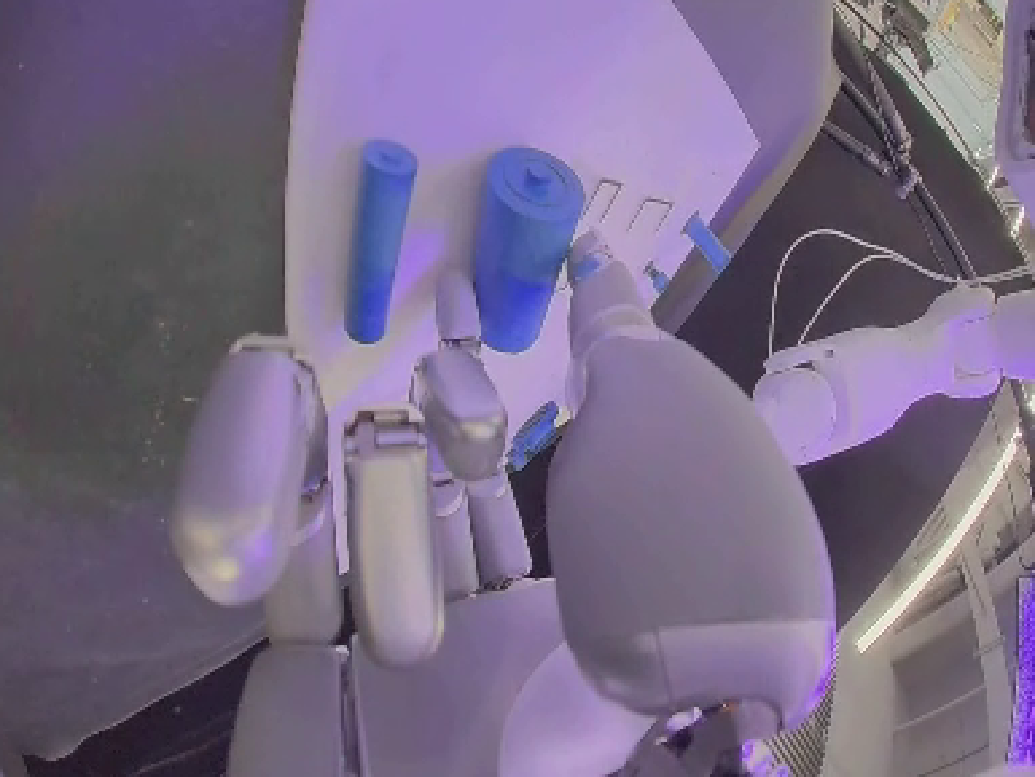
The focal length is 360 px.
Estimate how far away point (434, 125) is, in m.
0.090
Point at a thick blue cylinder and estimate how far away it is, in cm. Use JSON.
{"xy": [522, 246], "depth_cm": 10.9}
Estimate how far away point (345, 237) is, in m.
0.093
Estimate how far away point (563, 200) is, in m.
0.109
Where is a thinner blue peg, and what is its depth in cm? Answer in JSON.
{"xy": [380, 240], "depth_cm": 8.4}
